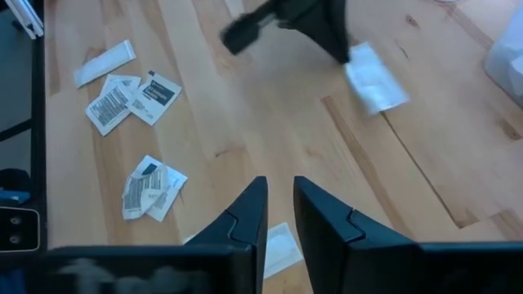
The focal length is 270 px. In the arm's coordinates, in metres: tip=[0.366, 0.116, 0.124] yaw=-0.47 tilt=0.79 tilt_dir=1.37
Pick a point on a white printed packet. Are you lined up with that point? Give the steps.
White printed packet: pixel (158, 91)
Where the gripper would land if lowered straight down: (313, 224)
Gap right in the image ≈ -0.167 m
Gap up in the image ≈ 0.155 m
Image right, in the arm's axes = (cos(yaw), sin(yaw)) = (cos(-0.47), sin(-0.47)) = (0.892, -0.453)
Image up, in the arm's axes = (-sin(yaw), cos(yaw)) = (0.453, 0.892)
Move = gap right × image right + gap up × image up = -0.167 × (0.892, -0.453) + 0.155 × (0.453, 0.892) = (-0.079, 0.214) m
New position = tip + move = (0.366, 0.116) + (-0.079, 0.214) = (0.287, 0.330) m
Length of the move = √((-0.079)² + 0.214²) = 0.228 m
Lined up (within 0.02 m)? 0.228 ≥ 0.02, so no
